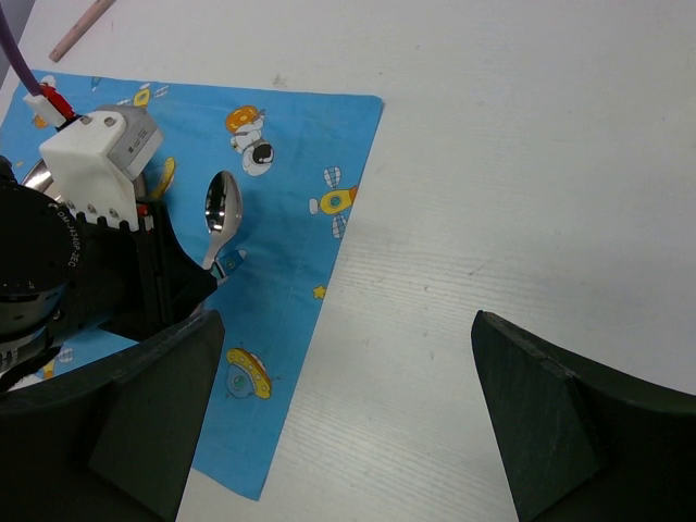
Along the viewing direction, how far away is the surface at (35, 400)? Reply in plain English.

Its depth is about 71 mm.

Can you see whether the surface at (494, 483) or the surface at (487, 126) is farther from the camera? Reply in plain English.

The surface at (487, 126) is more distant.

What's farther from the viewpoint: the mat @ (289, 218) or the surface at (576, 298)? Reply in plain English.

The mat @ (289, 218) is farther.

Checking: how far is the surface at (35, 400) from the mat @ (289, 218)? Reply in plain English.

About 323 mm.

please estimate depth for the surface at (100, 451)
Reply in plain English.

That's 78 mm.

What distance separates the surface at (346, 368) from the camera? Reply in plain English.

340 mm, roughly.

